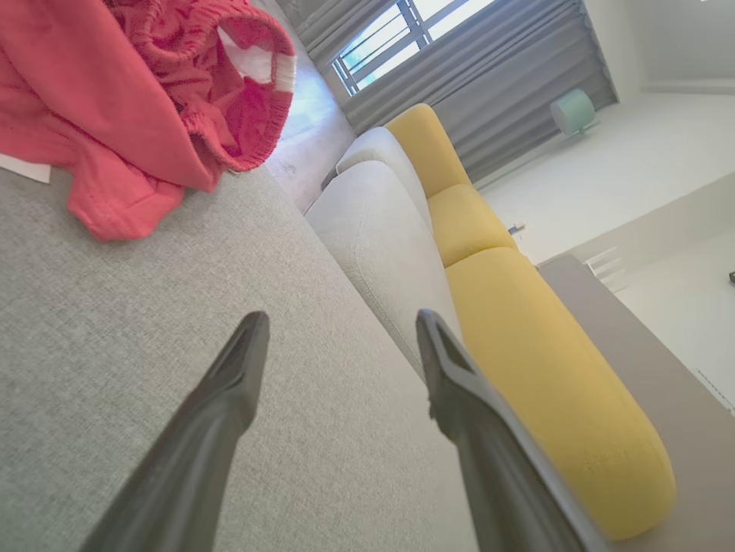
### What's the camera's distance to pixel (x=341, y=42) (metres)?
Close to 3.301 metres.

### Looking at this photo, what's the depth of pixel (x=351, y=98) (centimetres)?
It's roughly 349.5 centimetres from the lens.

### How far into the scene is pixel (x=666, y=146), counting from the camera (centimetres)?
That's 227.7 centimetres.

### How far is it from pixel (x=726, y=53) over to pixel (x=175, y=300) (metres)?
Close to 3.487 metres.

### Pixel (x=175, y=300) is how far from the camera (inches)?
Looks like 7.6 inches.

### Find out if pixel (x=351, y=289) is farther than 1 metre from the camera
nope

